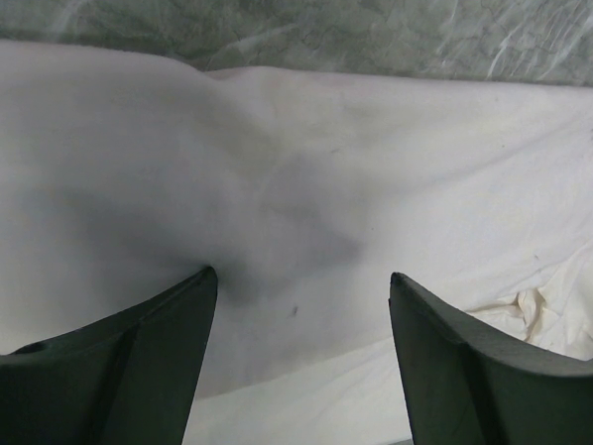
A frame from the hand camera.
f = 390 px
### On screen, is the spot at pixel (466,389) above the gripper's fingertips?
No.

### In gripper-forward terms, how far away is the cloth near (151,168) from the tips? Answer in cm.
It's 1.4 centimetres.

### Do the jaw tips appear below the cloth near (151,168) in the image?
Yes.

